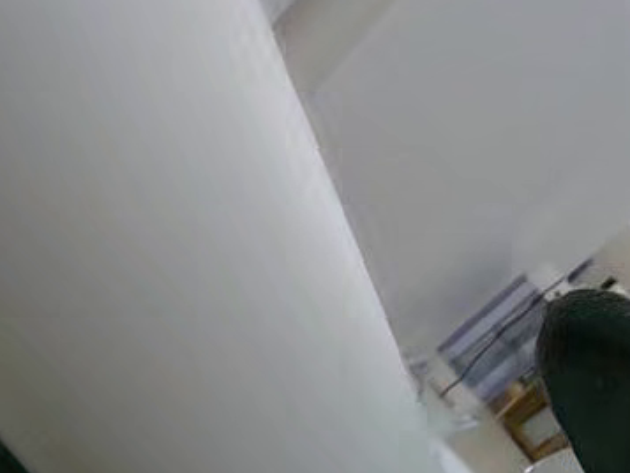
When you look at this photo, can you tell me which of the two, the spot at (555, 89) or the spot at (172, 373), is positioned farther away from the camera that took it? That would be the spot at (555, 89).
How far away does the spot at (401, 380) sit from the point where this was shot? I'd say 6.4cm.
What is the distance between the camera and the spot at (609, 375)? About 8.1cm from the camera.
Can you tell if the spot at (177, 422) is more than 8cm away from the camera? Reply YES or NO. NO
Where along the depth axis is the spot at (385, 364), counting from the camera? About 6.2cm from the camera.
What's the distance to the spot at (378, 371) from the camera position? Close to 6.1cm.
If you stretched a string from the spot at (609, 375) straight to the spot at (555, 89), how long would it be? Close to 81.6cm.
